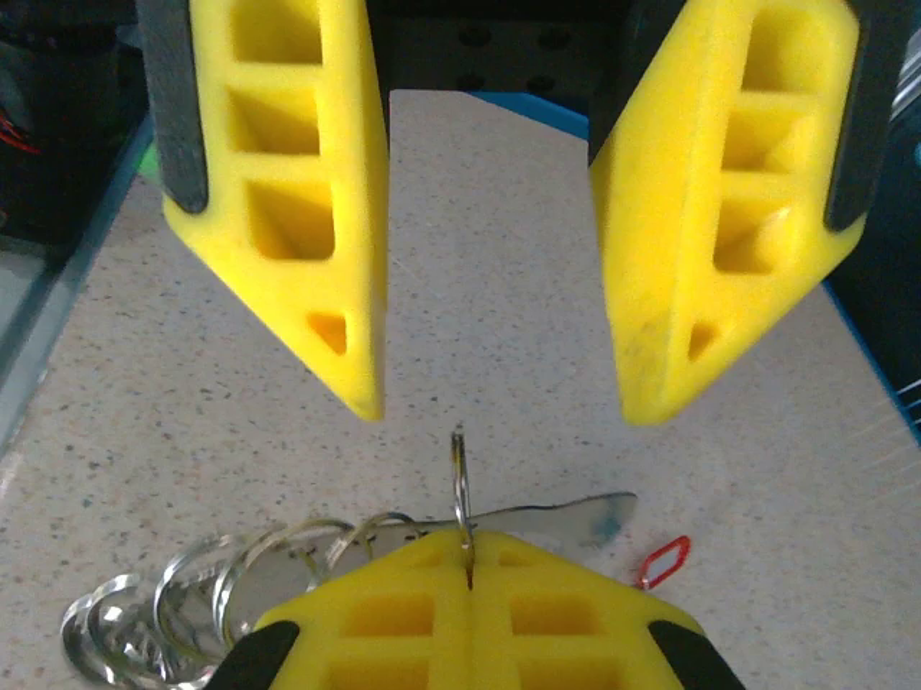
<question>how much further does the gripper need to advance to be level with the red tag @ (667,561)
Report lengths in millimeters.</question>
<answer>177 millimeters</answer>
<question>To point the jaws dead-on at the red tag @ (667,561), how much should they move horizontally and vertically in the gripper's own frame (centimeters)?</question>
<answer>12.0 centimeters to the right / 18.9 centimeters down</answer>
